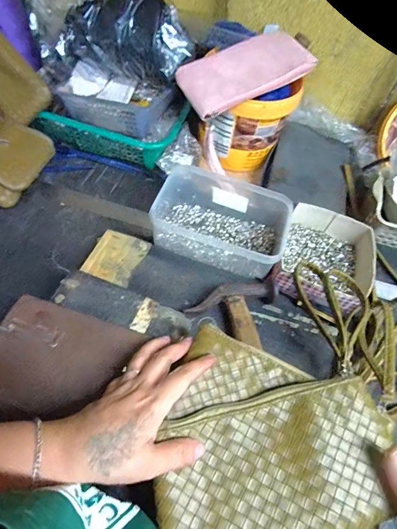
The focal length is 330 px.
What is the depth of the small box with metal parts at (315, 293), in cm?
49.5
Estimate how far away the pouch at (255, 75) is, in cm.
52.4
